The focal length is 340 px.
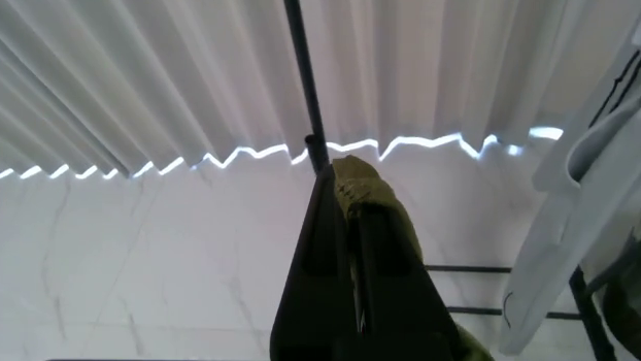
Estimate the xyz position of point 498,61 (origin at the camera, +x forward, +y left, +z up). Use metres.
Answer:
(1.194, -0.631, 0.423)

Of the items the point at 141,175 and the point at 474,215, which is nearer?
the point at 474,215

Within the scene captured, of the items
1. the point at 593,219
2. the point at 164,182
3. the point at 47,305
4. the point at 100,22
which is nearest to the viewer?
the point at 593,219

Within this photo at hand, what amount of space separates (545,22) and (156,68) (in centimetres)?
138.9

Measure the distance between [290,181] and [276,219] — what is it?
0.675 feet

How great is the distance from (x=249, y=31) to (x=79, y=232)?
1234 millimetres

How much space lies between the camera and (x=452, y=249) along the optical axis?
124.0 centimetres

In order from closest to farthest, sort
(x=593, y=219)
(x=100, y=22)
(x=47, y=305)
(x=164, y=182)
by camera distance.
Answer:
(x=593, y=219), (x=100, y=22), (x=47, y=305), (x=164, y=182)

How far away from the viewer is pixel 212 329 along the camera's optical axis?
46.65 inches

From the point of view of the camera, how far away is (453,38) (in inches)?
45.56

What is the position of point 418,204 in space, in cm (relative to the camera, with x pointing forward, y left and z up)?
(137.8, -40.2, -10.0)

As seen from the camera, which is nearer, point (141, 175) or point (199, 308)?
point (199, 308)

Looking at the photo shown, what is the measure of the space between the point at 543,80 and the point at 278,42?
3.185ft

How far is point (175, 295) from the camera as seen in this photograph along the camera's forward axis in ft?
4.212

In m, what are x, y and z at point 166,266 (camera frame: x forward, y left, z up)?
(1.367, 0.637, -0.357)

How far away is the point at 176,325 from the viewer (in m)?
1.209

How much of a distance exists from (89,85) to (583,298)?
1.910m

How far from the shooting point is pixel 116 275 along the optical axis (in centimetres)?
137.2

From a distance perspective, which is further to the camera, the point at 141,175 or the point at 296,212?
the point at 141,175

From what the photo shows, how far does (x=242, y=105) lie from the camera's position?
4.812 ft

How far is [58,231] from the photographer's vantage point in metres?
1.573

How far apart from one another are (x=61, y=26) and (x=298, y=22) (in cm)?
114.0

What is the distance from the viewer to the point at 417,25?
44.57 inches
